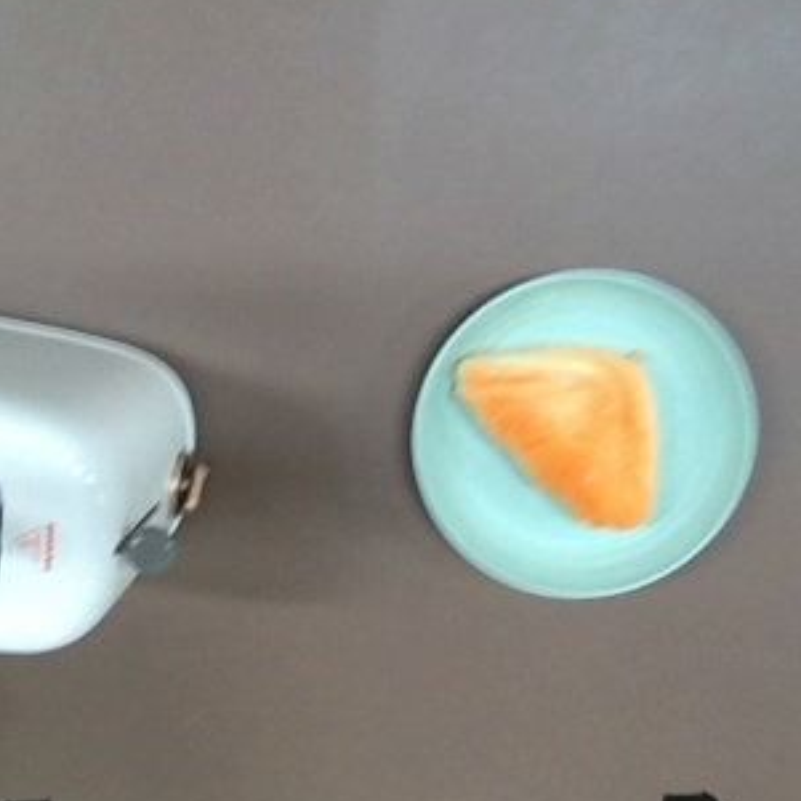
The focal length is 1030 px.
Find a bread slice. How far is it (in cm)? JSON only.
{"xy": [573, 413], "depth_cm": 58.1}
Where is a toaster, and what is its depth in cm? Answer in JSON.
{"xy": [70, 419], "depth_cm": 49.0}
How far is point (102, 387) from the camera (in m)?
0.540
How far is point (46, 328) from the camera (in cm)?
61.4
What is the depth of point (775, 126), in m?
0.575
